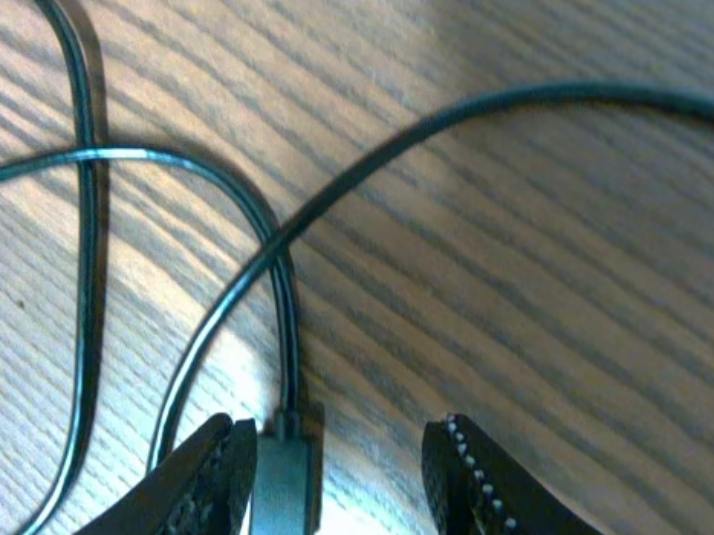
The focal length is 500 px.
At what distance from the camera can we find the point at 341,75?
12.9cm

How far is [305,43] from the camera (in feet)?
0.425

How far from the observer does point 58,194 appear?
5.07 inches

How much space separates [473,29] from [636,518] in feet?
0.417

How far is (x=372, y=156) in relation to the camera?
125 millimetres

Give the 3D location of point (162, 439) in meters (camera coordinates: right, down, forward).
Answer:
(-0.049, 0.043, 0.122)

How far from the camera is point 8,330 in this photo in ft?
0.416

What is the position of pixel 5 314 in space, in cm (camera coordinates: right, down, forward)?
(-9.3, 1.2, 12.7)

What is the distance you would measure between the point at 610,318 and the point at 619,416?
0.024 metres

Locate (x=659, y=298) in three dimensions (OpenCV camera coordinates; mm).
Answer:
(73, 8, 123)

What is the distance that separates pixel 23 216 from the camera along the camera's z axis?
12.9 cm

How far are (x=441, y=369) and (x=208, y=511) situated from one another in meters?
0.064

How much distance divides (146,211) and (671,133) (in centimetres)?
13.4

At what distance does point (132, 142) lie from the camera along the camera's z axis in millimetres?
129

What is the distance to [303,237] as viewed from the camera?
12.7 centimetres

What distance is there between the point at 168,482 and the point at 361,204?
0.080 m

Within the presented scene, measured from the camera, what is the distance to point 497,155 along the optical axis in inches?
4.98
